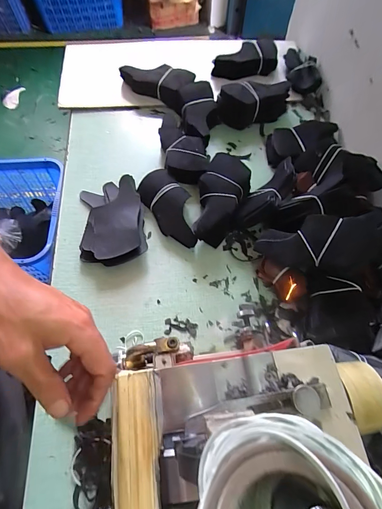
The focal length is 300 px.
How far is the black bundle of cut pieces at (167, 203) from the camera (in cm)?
51.0
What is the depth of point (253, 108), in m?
0.585
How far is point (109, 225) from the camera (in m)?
0.479
